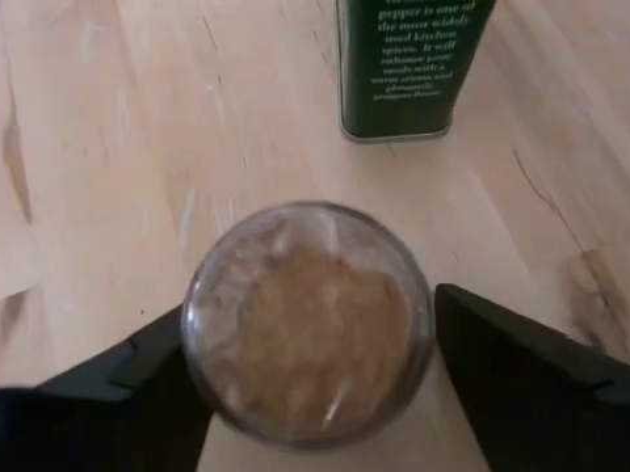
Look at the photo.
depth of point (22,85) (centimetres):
14.6
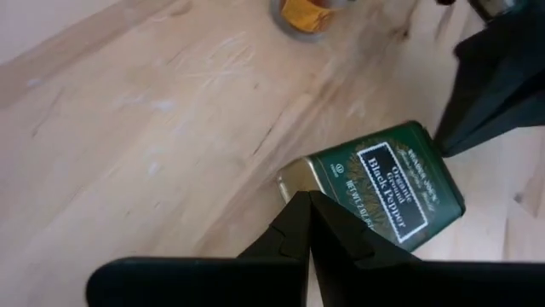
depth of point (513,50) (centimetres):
14.2
